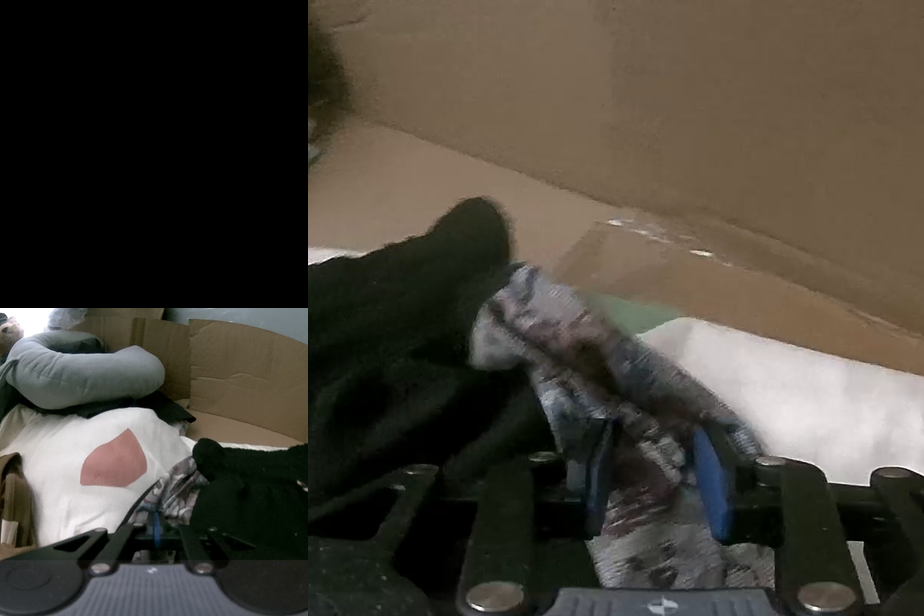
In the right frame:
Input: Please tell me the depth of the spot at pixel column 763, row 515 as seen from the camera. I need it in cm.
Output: 8.8
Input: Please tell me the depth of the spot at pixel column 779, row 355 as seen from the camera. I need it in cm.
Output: 18.4
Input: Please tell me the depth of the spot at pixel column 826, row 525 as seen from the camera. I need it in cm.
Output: 7.2
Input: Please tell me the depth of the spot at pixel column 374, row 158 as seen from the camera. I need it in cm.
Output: 35.8
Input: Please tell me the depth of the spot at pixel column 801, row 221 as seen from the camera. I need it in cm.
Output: 18.2
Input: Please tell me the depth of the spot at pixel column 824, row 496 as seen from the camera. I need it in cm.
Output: 8.2
